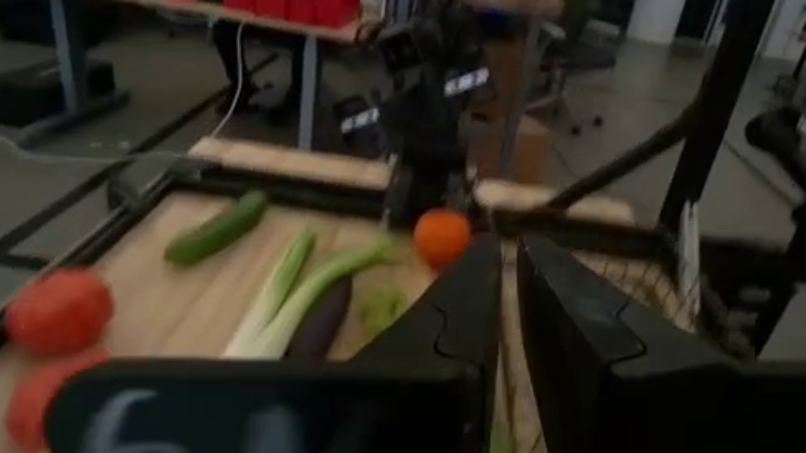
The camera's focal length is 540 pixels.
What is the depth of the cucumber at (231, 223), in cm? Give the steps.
True size ≈ 14.4 cm
Edge pixels: (171, 261), (266, 201)
Apparent size = √((266 - 171)² + (261 - 201)²) = 112 px
Distance from the camera = focal length · true size / apparent size = 540 · 14.4 / 112 = 69.4 cm
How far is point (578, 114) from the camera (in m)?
4.128
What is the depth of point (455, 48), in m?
0.615
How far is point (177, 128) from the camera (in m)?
2.884
